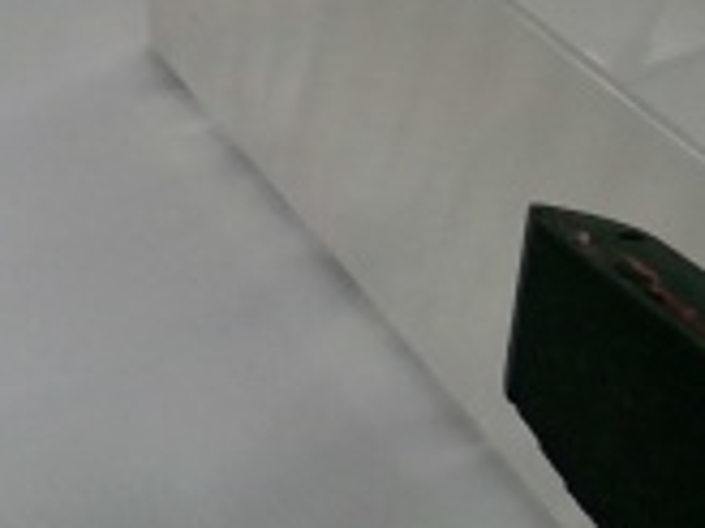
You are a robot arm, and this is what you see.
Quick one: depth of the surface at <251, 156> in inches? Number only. 9.6
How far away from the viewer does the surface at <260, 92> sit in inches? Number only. 9.0
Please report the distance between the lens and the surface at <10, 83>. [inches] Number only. 10.0
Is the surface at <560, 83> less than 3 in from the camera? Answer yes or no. no
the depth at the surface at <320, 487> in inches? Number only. 7.7
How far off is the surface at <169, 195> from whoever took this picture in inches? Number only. 9.4
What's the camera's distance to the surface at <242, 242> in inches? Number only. 9.2
